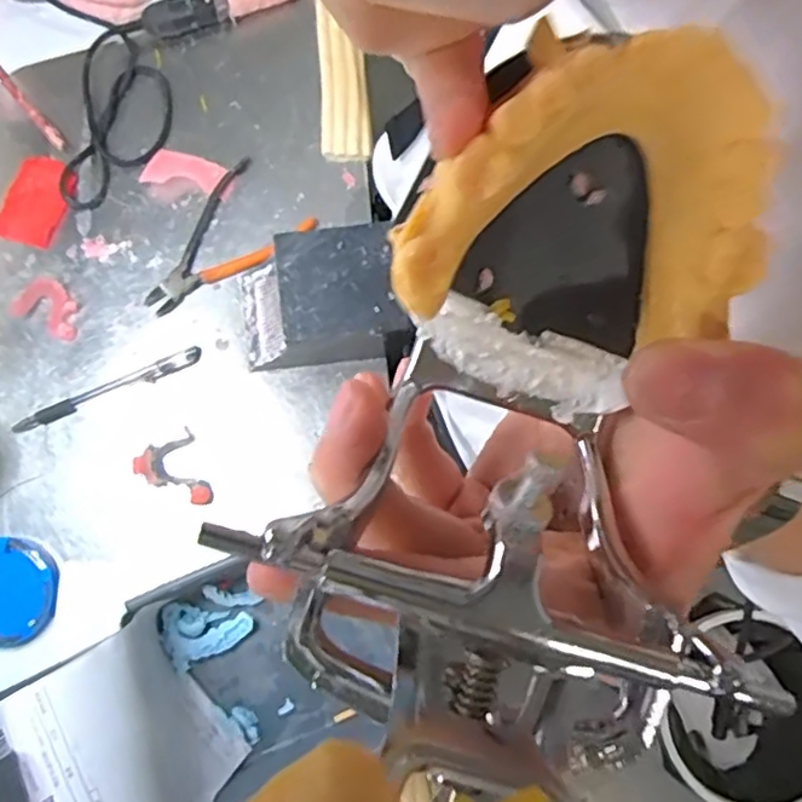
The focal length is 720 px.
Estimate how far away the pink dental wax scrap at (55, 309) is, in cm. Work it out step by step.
Opposite edges: (14, 299), (77, 334)
Actual size parallel to the image plane ~ 6.0 cm
Size in pixels = sqrt((77 - 14)**2 + (334 - 299)**2) = 72 px
Distance from the camera = focal length * actual size / size in pixels = 720 * 6.0 / 72 = 60.0 cm
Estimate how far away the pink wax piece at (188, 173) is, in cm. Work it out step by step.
Opposite edges: (143, 168), (218, 184)
Actual size parallel to the image plane ~ 6.5 cm
Size in pixels = sqrt((218 - 143)**2 + (184 - 168)**2) = 77 px
Distance from the camera = focal length * actual size / size in pixels = 720 * 6.5 / 77 = 60.8 cm
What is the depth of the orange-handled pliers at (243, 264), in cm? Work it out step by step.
Opposite edges: (145, 304), (317, 220)
Actual size parallel to the image plane ~ 16.1 cm
Size in pixels = sqrt((317 - 145)**2 + (304 - 220)**2) = 191 px
Distance from the camera = focal length * actual size / size in pixels = 720 * 16.1 / 191 = 60.7 cm
